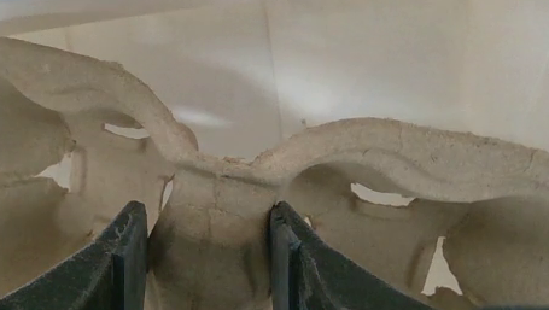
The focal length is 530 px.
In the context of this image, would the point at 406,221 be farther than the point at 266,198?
Yes

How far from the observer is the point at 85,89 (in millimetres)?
137

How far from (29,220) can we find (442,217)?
148mm

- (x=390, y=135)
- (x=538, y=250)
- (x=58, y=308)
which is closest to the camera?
(x=58, y=308)

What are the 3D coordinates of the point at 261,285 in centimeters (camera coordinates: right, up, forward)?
(-0.4, -3.4, 13.8)

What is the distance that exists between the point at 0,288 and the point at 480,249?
0.167 m

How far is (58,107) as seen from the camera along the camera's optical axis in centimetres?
14.2

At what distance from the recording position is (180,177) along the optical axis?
0.444ft

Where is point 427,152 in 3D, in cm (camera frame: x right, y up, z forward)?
(3.7, 0.1, 13.4)

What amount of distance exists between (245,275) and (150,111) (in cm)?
4.9

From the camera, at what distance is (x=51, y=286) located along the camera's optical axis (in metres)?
0.083

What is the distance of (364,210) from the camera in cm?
18.0

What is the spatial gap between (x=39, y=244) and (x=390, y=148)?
13.5 centimetres

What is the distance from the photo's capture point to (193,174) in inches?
5.30

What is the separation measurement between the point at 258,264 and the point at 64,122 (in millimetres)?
95

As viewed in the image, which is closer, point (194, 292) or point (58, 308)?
point (58, 308)

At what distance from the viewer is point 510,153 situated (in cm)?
13.7

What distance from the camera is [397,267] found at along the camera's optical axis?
190 mm

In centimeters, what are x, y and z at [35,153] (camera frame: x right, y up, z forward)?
(-8.6, 0.0, 18.1)

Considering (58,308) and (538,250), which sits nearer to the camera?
(58,308)

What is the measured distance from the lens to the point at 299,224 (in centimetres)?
12.5

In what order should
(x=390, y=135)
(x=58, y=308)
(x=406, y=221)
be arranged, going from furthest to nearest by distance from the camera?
(x=406, y=221), (x=390, y=135), (x=58, y=308)

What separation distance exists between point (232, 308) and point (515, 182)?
3.10 inches
